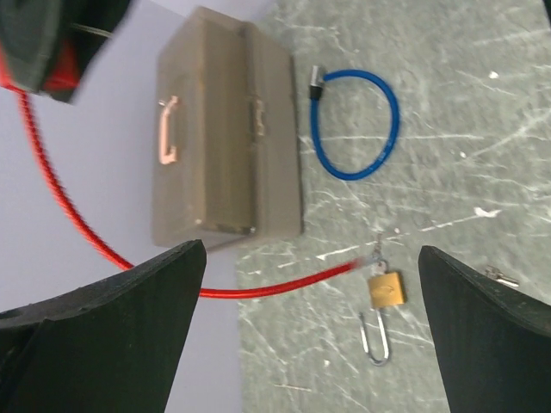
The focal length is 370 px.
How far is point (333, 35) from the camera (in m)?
0.702
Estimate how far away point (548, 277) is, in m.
0.406
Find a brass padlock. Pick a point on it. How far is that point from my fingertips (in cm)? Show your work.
Where the fingertips would meet: pixel (311, 252), depth ≈ 14.9 cm
Brass padlock: pixel (385, 284), depth ≈ 54.0 cm
Forward = object depth - fingertip depth = 54.0 - 14.9 = 39.1 cm
Right of the fingertips ≈ 9.0 cm
Down from the fingertips ≈ 9.2 cm
Total distance = √(forward² + right² + down²) = √(39.1² + 9.0² + 9.2²) = 41.2 cm
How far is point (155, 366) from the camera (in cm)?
10.7
